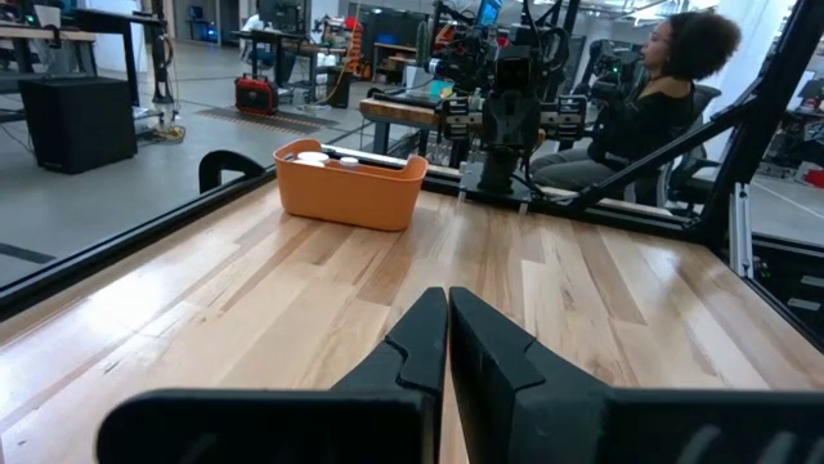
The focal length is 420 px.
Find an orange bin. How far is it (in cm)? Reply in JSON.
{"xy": [365, 197], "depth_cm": 53.4}
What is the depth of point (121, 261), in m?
0.408
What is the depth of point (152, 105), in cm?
375.1
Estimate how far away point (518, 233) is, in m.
0.620
